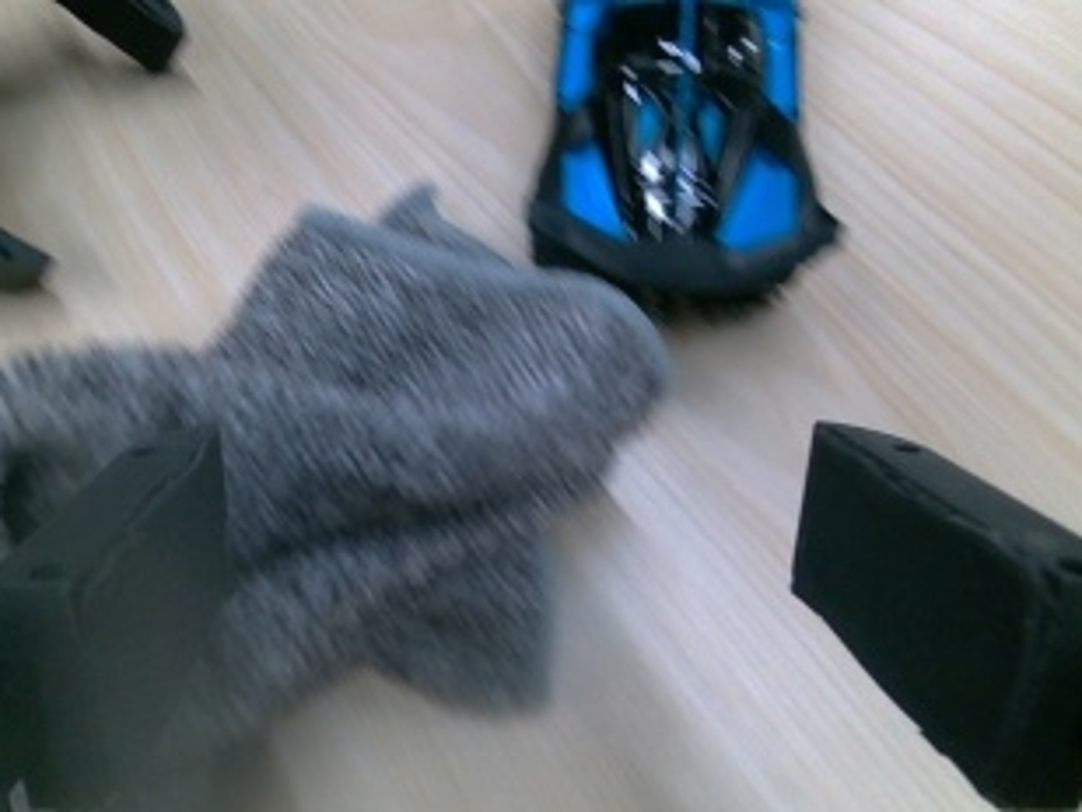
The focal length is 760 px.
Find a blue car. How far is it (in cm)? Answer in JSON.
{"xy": [677, 211], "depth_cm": 17.2}
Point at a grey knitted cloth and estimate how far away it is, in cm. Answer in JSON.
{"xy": [425, 379], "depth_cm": 16.7}
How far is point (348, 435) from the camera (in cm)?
15.4
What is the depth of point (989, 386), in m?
0.18
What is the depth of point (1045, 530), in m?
0.07
